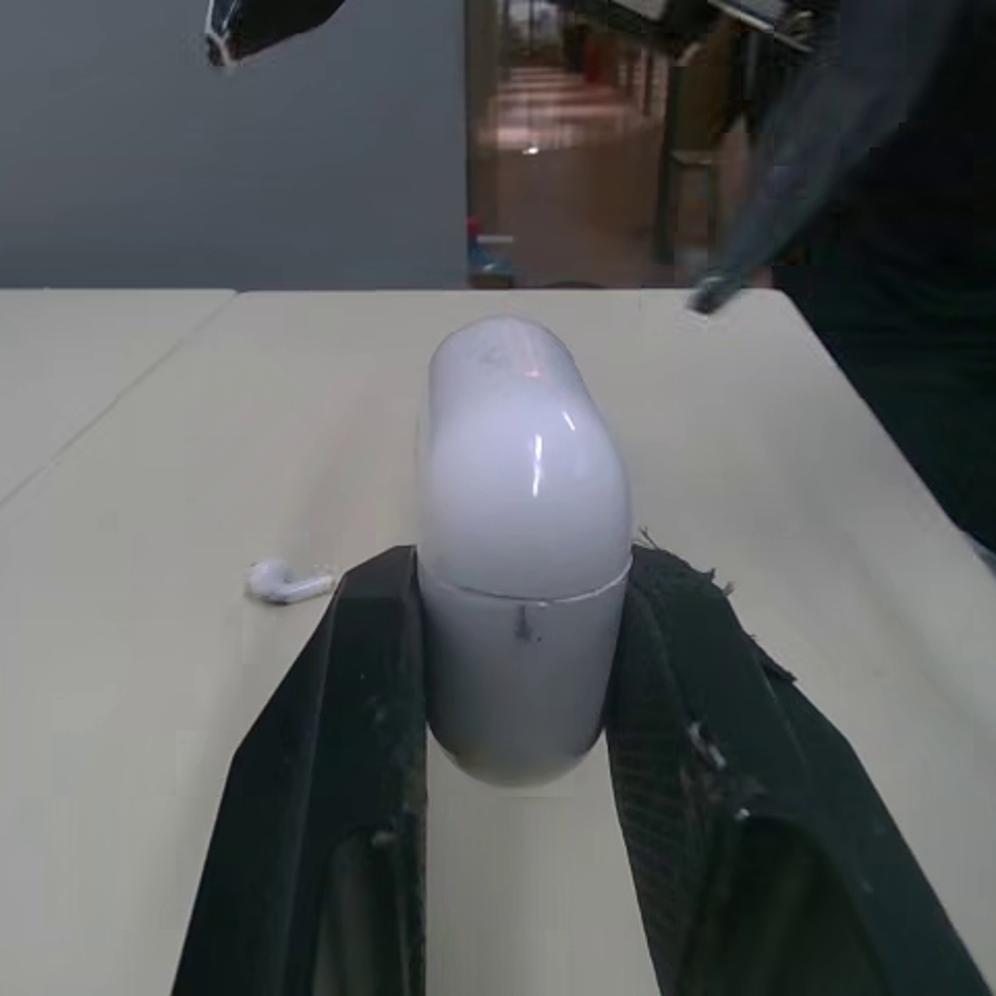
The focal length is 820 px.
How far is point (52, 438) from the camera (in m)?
0.400
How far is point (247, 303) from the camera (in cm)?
56.1
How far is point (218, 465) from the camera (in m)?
0.371
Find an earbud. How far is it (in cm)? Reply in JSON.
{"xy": [281, 584], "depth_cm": 28.3}
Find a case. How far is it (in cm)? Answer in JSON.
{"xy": [523, 544], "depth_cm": 7.0}
